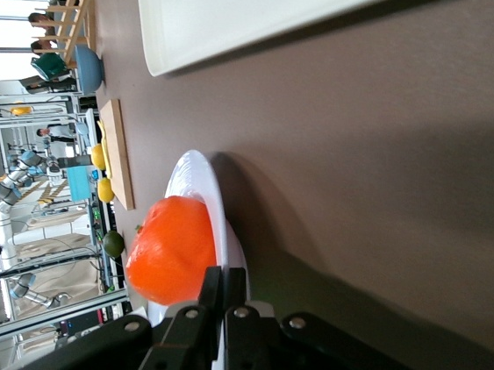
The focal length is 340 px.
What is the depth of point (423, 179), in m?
0.106
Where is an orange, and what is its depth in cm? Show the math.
Location: (173, 247)
Edge pixels: (148, 299), (200, 202)
Size in the image = √((200 − 148)² + (299 − 202)²) = 110 px
Real size ≈ 6.6 cm
Distance = focal length × real size / size in the image = 340 × 6.6 / 110 = 20.4 cm
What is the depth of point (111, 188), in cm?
96.9
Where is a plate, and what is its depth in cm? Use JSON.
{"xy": [192, 181], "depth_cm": 22.9}
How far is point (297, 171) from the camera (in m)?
0.167
